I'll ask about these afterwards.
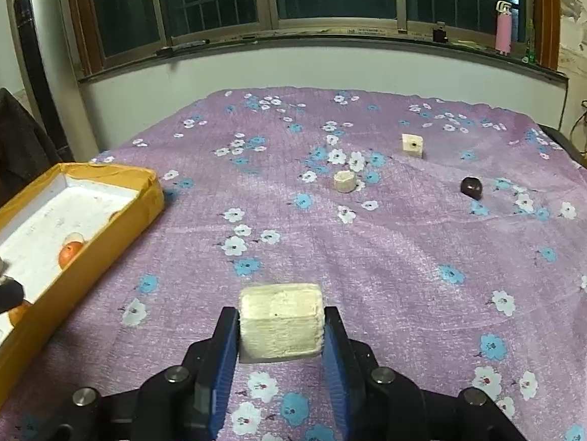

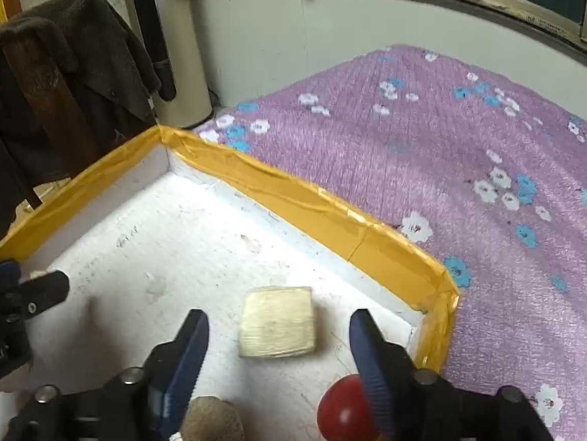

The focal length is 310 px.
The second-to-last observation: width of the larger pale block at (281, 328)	3cm
